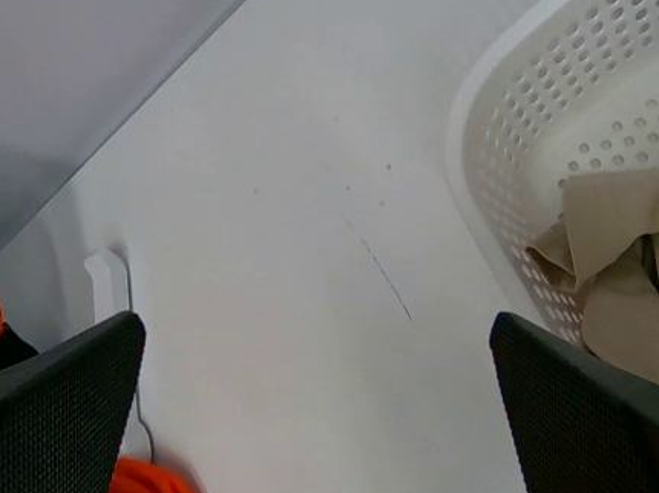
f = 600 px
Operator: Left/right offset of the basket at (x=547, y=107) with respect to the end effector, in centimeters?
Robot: 13.0 centimeters right.
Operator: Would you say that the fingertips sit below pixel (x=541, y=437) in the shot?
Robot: No.
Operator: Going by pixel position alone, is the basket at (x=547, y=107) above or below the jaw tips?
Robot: Above.
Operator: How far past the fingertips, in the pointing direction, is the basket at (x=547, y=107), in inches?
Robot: 7.9 inches.
